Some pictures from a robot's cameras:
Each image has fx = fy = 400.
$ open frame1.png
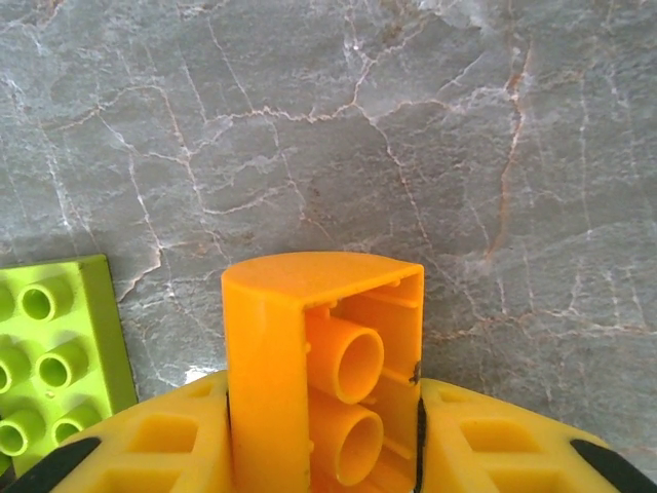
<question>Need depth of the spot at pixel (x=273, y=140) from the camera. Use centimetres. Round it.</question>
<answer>9 cm.</answer>
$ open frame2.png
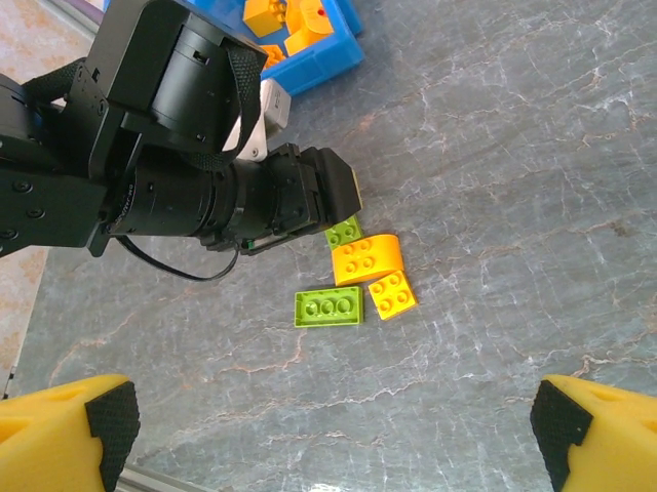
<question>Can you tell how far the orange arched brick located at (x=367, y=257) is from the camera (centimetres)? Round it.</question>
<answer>34 cm.</answer>
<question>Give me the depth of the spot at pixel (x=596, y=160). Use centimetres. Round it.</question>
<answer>29 cm.</answer>
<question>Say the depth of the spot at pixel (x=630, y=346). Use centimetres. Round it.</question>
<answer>25 cm.</answer>
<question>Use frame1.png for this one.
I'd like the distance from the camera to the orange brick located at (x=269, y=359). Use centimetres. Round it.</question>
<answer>6 cm.</answer>
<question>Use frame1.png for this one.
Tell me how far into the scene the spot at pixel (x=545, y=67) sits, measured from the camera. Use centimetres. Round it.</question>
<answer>8 cm.</answer>
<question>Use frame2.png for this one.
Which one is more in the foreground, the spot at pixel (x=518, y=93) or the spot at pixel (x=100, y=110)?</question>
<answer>The spot at pixel (x=100, y=110).</answer>
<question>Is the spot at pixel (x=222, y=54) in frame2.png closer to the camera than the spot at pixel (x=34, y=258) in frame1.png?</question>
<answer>No.</answer>
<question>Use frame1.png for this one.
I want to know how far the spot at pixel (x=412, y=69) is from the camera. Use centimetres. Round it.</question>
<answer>8 cm.</answer>
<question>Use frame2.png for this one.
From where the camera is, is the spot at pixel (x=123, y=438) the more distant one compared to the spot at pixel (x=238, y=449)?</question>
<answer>No.</answer>
